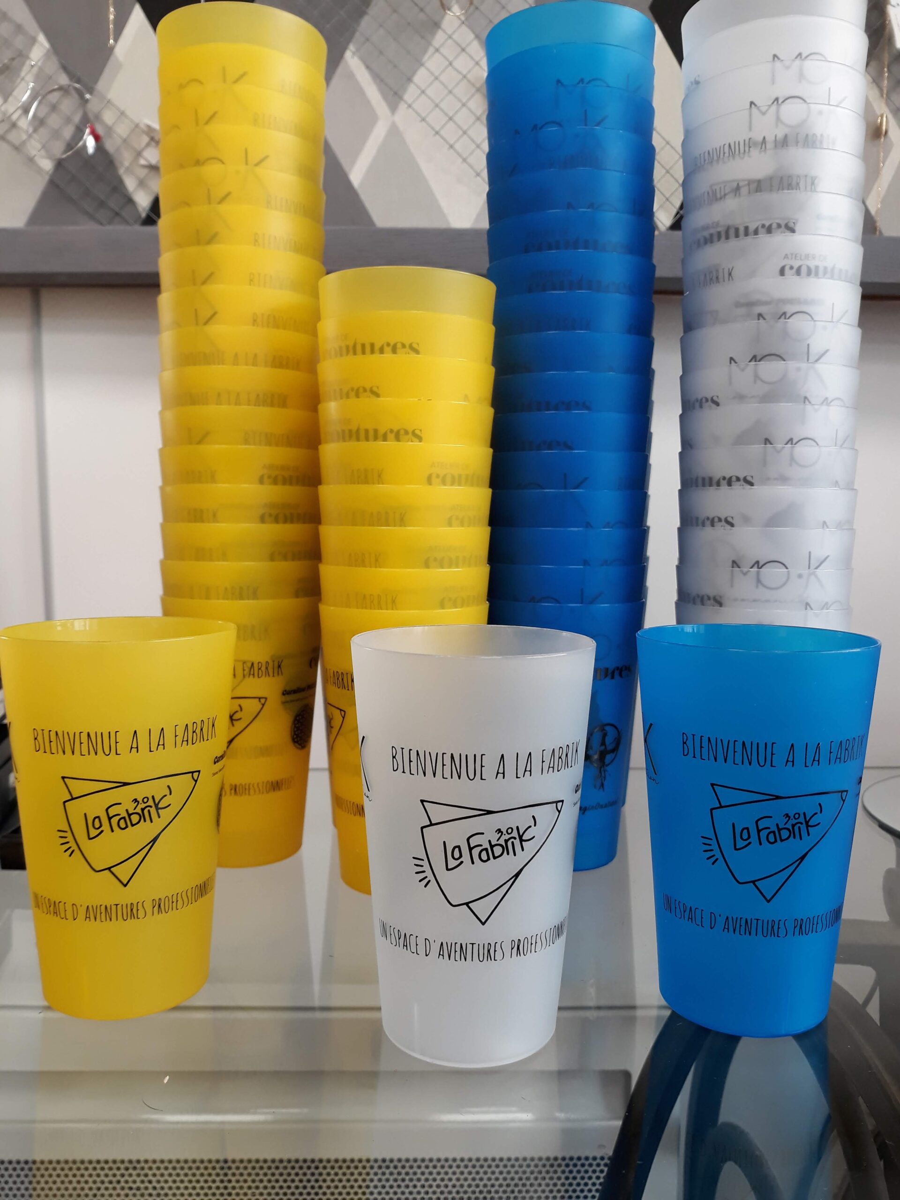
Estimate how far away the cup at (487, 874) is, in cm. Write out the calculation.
Edge pixels: (471, 626), (471, 1068)
True size: about 13.8 cm
Apparent size = 1068 - 626 = 442 px
Focal length: about 940 px
Distance from the camera = focal length * true size / apparent size = 940 * 13.8 / 442 = 29.3 cm
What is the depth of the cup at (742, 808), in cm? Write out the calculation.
Edge pixels: (757, 626), (757, 1039)
True size: about 13.7 cm
Apparent size = 1039 - 626 = 413 px
Distance from the camera = focal length * true size / apparent size = 940 * 13.7 / 413 = 31.2 cm
